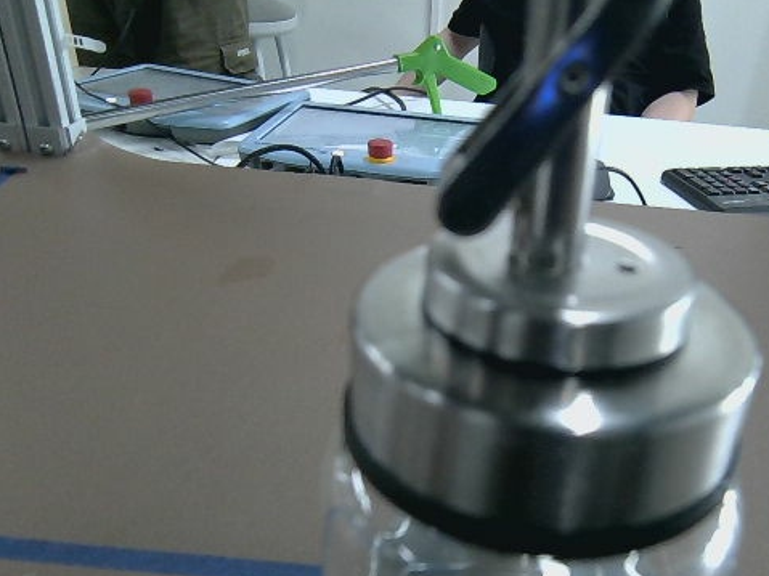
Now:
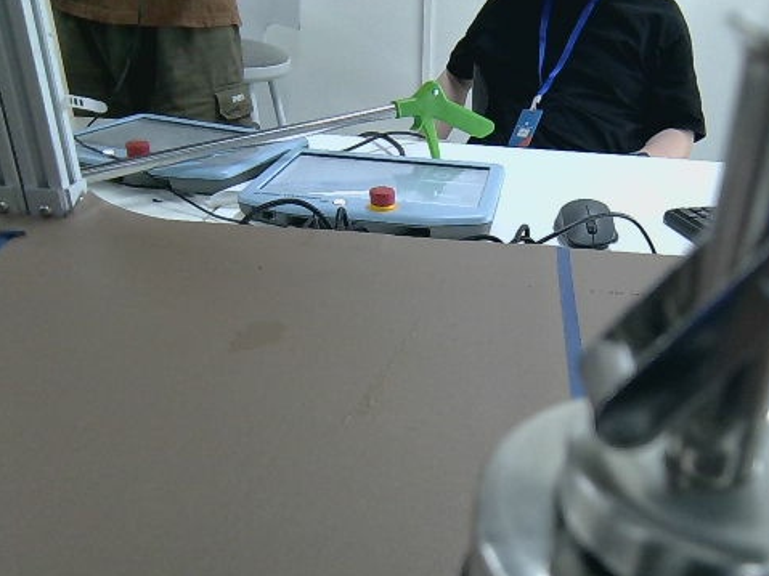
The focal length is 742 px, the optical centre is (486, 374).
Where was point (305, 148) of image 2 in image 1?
[307, 101]
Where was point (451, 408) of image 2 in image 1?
hidden
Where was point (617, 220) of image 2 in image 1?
[611, 175]
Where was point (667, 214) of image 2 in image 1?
[664, 174]
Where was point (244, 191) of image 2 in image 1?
[245, 141]
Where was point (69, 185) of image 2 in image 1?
[69, 124]
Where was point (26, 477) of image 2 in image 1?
[21, 388]
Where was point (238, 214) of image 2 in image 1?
[238, 163]
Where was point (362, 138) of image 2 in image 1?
[364, 93]
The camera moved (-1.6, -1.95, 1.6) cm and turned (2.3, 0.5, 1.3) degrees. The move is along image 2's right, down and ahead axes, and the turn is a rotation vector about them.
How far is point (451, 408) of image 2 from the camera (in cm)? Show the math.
Match in image 1: hidden, so can't triangulate
Estimated depth ≈ 38.6 cm
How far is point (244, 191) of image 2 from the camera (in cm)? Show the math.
Match in image 1: (245, 141)
Lens distortion: small
With the camera's turn undone = (245, 141) rotated by (-2.3, -0.5, -1.3) degrees = (236, 178)
Disparity in y = 178 − 191 = -13 px
Pixels from centre = 178 − 374 = -196 px
Depth = (focal length × move down − pixels from centre × move ahead) ÷ disparity = (742 × (-1.95) − (-196) × 1.6) ÷ (-13) = (-1446.9 − (-313.6)) ÷ (-13) = -1133.3 ÷ (-13) = 87.2 cm
